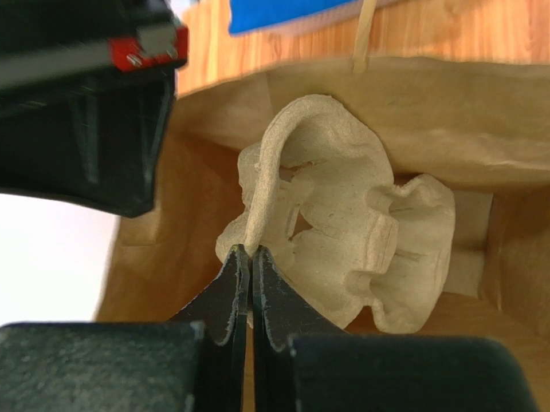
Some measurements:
Tell me how far into the scene the grey-brown moulded pulp cup carrier seen at (346, 231) sits, measured from the camera.
18.3 centimetres

Give me the depth of pixel (101, 157).
12.4 centimetres

Tell me if pixel (350, 276) is beyond 30 centimetres from the camera.
no

Can you tell me whether pixel (164, 194) or pixel (239, 313) is closer to the camera?
pixel (239, 313)

How much is the distance from pixel (164, 194) to the grey-brown moulded pulp cup carrier seen at (346, 231)?
9.3 centimetres

Tell me the distance from the viewpoint to pixel (370, 151).
17.4 centimetres

